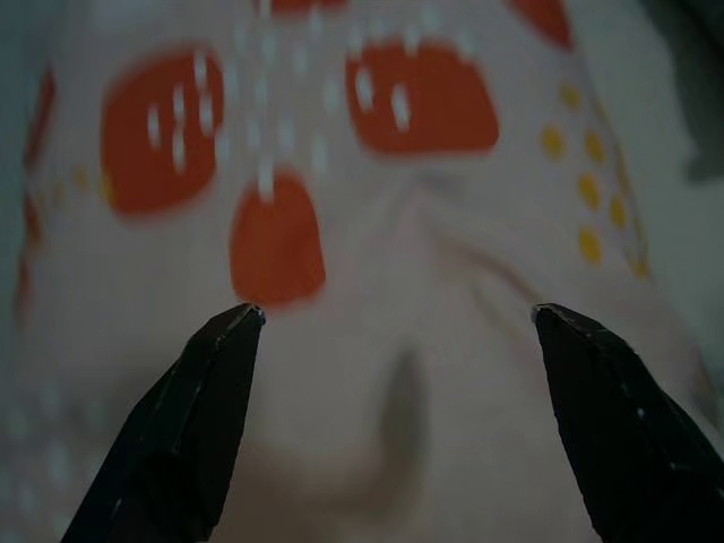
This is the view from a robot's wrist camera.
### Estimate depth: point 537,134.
20.4 cm.

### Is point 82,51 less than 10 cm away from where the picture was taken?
Nope.

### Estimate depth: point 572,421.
9.0 cm.

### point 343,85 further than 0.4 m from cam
Nope.

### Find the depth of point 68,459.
17.7 cm.

